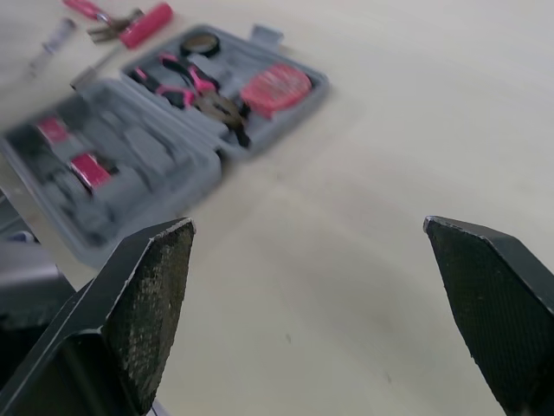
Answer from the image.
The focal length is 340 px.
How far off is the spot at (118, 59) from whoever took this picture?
0.414 m.
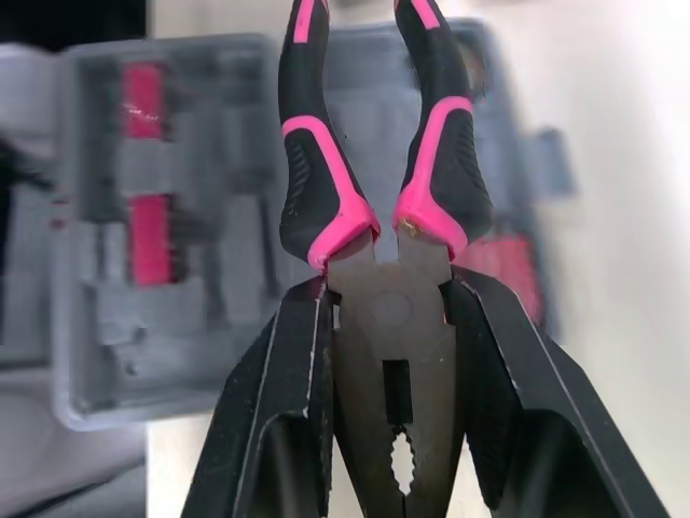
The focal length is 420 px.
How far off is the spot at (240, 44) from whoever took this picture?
0.229 m.
